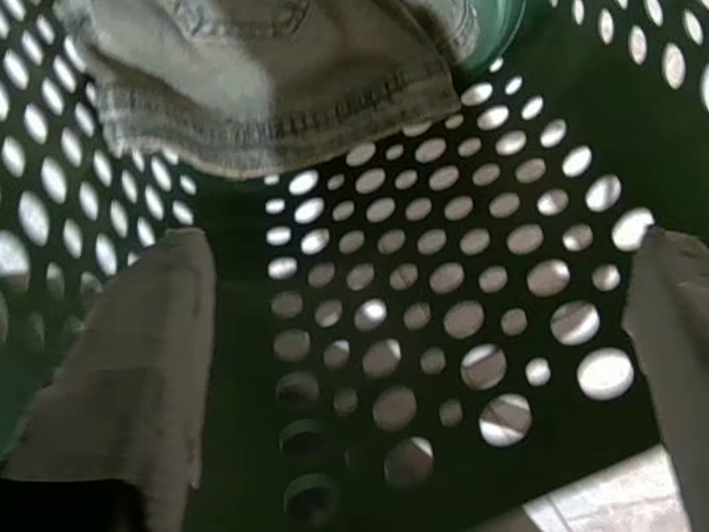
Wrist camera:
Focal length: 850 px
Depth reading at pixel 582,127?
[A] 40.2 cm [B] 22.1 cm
A
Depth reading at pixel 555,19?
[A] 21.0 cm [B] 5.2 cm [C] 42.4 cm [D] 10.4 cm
C
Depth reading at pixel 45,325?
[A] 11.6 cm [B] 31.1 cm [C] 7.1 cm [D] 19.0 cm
B
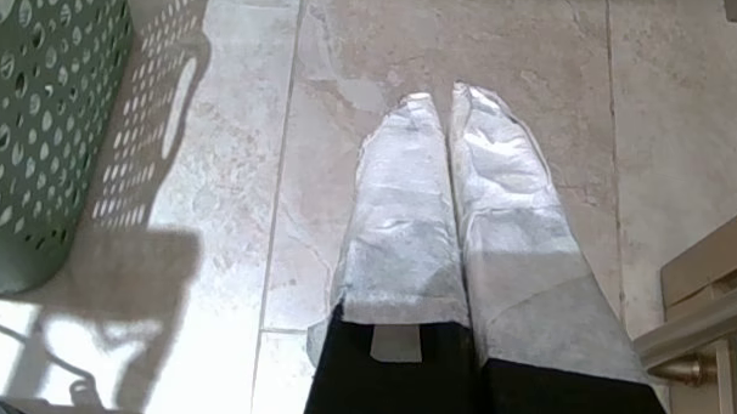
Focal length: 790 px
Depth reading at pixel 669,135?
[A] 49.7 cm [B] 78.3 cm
B
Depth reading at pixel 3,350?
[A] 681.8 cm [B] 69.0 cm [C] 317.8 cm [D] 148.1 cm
B
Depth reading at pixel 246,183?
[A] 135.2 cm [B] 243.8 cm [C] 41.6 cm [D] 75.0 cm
D
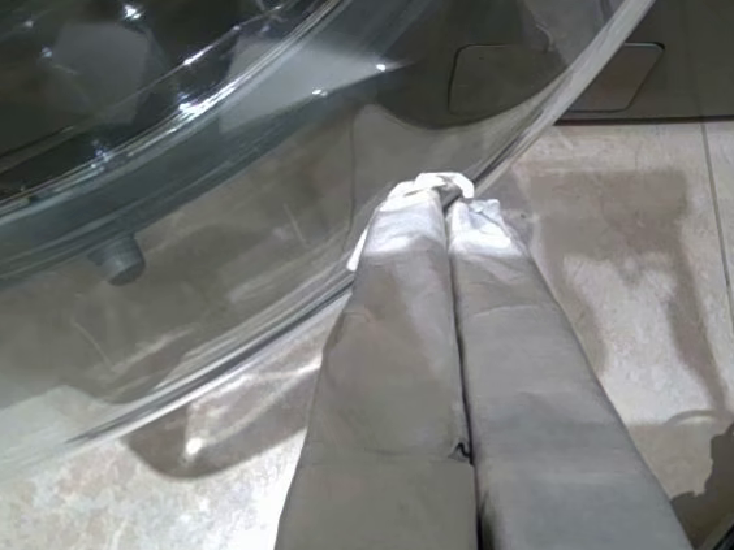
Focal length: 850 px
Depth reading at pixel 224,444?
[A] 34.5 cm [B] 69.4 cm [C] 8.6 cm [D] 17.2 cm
B
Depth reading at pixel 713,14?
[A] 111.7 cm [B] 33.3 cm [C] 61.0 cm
C
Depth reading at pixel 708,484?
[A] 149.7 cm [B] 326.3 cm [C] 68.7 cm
C
